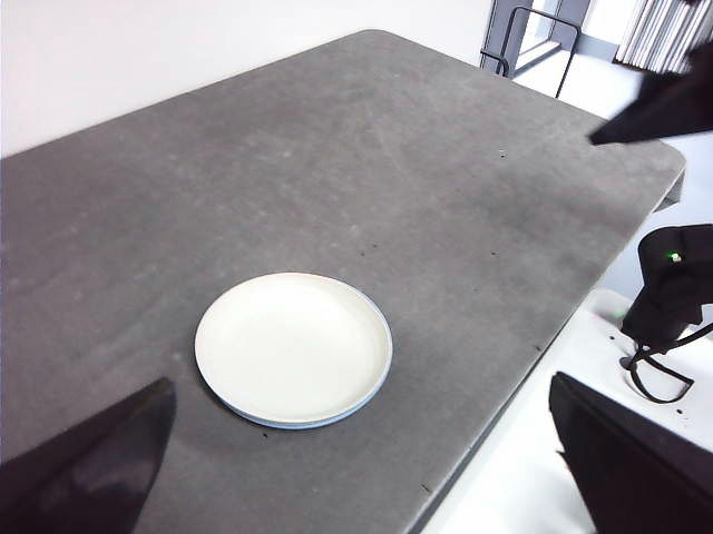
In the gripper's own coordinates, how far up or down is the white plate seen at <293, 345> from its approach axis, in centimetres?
Down: 20.5 centimetres
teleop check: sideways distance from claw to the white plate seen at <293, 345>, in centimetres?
Left: 8.0 centimetres
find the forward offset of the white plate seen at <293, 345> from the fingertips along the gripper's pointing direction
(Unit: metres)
0.387 metres
